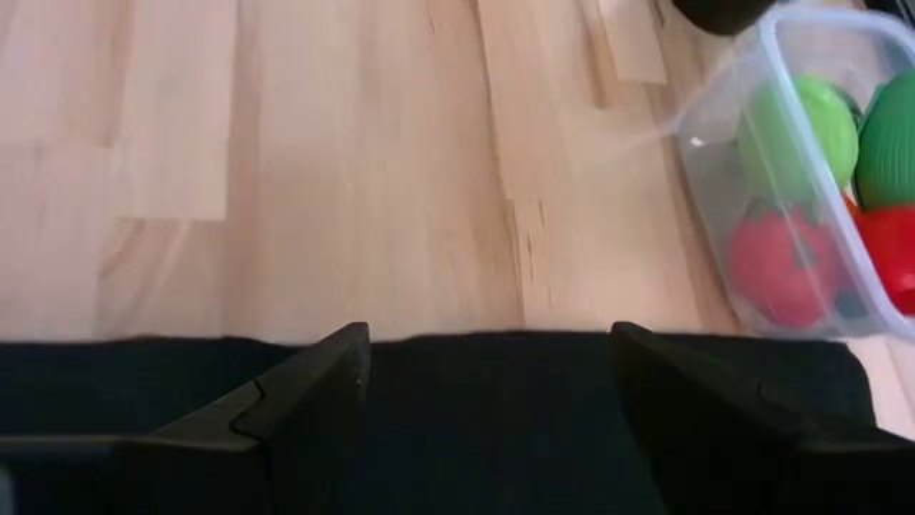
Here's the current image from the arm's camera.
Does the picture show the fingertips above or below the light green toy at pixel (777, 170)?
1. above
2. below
2
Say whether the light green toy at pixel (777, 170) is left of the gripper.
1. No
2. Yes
1
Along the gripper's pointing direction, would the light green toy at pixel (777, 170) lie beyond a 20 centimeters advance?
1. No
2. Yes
1
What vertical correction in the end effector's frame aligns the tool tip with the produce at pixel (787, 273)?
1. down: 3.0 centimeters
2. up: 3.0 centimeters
1
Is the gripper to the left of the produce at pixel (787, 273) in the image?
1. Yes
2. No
1
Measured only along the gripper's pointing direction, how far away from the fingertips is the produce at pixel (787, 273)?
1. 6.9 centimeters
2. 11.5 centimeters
2
